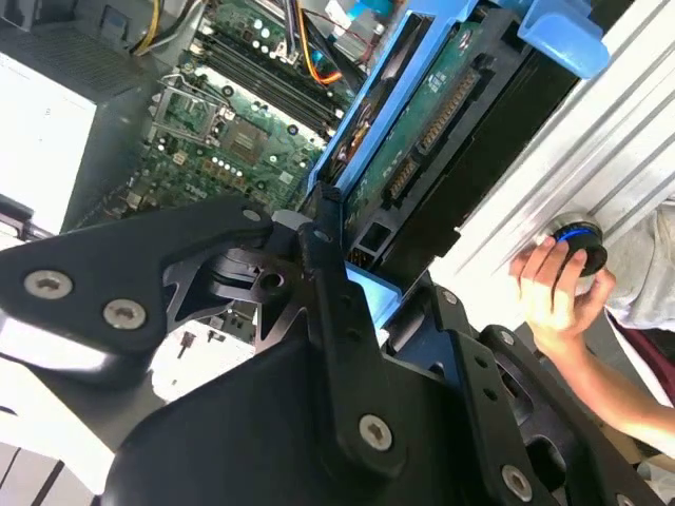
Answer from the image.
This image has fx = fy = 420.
what is distance of the point at (x=229, y=247) to the camera
102 millimeters
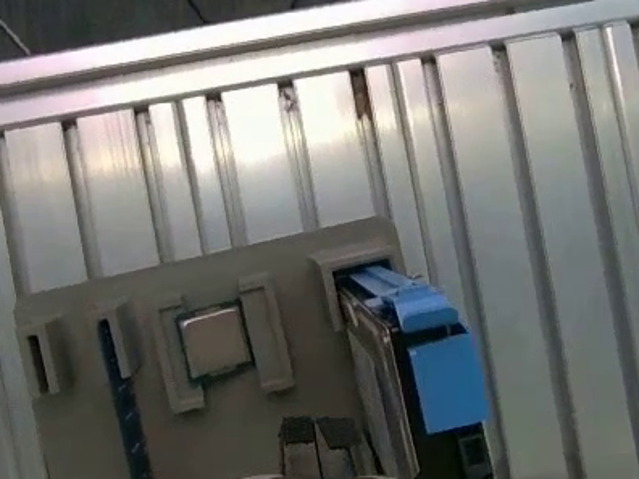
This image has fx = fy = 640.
what is distance of the point at (x=604, y=395) to the camera
367 millimeters
